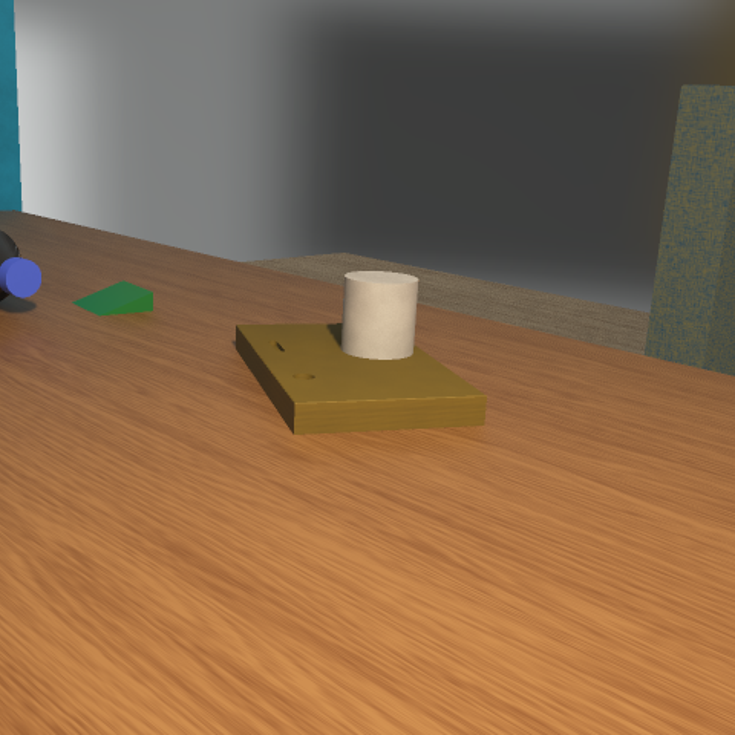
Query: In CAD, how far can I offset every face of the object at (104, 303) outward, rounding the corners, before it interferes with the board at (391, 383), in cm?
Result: Approximately 14.3 cm.
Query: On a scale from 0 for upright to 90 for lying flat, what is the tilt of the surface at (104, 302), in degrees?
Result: Approximately 71 degrees.
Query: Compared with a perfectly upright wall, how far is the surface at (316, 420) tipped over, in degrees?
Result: Approximately 0 degrees.
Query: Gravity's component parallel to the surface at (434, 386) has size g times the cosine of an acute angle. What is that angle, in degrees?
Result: Approximately 90 degrees.
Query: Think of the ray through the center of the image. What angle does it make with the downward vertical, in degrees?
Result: Approximately 75 degrees.
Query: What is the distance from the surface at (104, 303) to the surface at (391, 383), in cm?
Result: Approximately 34.0 cm.
